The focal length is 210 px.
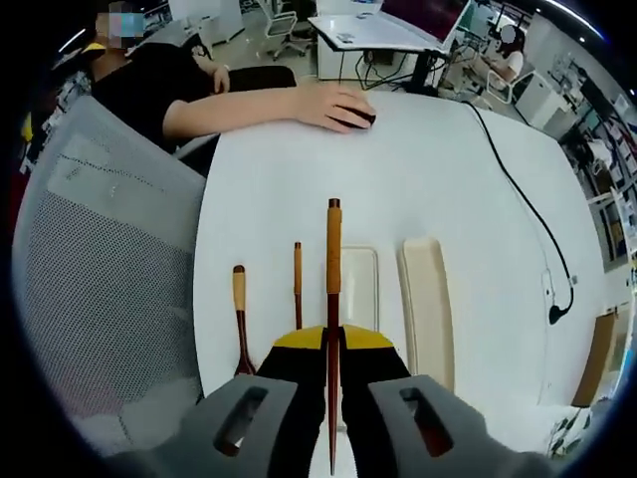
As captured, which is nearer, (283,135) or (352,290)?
(352,290)

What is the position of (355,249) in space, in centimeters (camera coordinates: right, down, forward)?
(3.2, 2.1, 25.2)

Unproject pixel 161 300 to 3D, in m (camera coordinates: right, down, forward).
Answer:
(-0.226, 0.092, 0.206)

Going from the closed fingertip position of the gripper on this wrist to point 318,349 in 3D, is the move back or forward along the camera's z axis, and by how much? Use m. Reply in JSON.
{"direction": "back", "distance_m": 0.045}

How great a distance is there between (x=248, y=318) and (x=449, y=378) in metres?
0.253

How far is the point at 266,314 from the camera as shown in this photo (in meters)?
0.225

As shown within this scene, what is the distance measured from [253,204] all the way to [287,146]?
4.42 inches

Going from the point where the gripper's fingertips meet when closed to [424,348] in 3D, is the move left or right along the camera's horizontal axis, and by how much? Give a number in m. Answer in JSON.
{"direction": "right", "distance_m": 0.097}

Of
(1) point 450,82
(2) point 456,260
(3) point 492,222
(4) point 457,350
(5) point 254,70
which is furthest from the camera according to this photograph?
(1) point 450,82

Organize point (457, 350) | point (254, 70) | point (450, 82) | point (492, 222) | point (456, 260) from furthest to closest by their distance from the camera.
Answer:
point (450, 82) → point (254, 70) → point (492, 222) → point (456, 260) → point (457, 350)

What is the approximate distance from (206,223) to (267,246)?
0.104m

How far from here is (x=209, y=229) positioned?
0.863 ft

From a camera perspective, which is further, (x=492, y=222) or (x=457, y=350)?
(x=492, y=222)

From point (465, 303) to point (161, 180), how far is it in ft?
1.482

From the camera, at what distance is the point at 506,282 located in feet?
0.757

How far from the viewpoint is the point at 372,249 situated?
25.2cm

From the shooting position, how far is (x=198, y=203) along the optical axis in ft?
0.950

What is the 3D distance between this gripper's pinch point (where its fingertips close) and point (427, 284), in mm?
141

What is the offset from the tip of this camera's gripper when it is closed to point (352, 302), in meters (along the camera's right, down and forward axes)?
(0.016, 0.024, 0.102)

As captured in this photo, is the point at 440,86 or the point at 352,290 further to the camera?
the point at 440,86

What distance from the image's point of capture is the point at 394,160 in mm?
303

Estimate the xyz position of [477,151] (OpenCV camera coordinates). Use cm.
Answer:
(29.6, -16.1, 32.3)

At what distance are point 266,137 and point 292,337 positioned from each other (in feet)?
1.072

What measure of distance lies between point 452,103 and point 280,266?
0.532 m

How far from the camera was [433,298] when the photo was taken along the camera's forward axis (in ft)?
0.707

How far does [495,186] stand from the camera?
0.961 feet

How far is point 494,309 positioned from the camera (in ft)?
0.715
